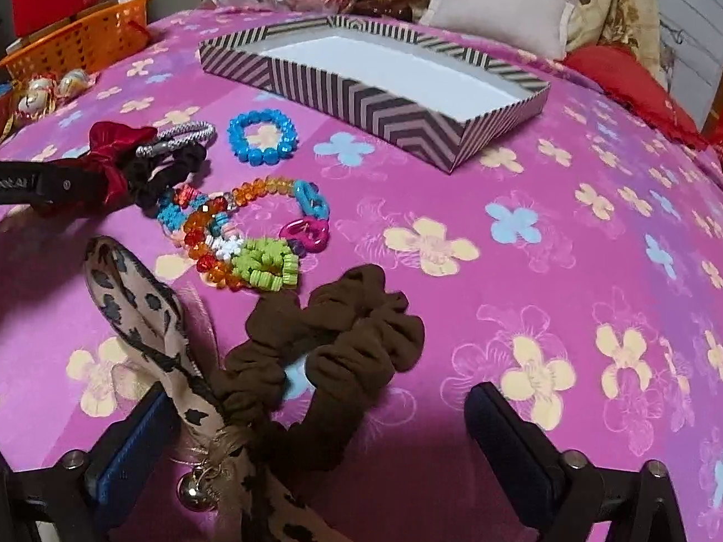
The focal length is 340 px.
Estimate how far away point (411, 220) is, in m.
0.169
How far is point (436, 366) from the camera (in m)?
0.121
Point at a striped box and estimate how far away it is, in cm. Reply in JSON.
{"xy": [436, 138], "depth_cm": 18.3}
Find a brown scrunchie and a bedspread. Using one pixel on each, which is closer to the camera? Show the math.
Brown scrunchie: at (356, 331), depth ≈ 11.1 cm
Bedspread: at (581, 268), depth ≈ 14.9 cm
Comparison: 11.1 < 14.9
Answer: brown scrunchie
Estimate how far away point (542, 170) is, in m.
0.207
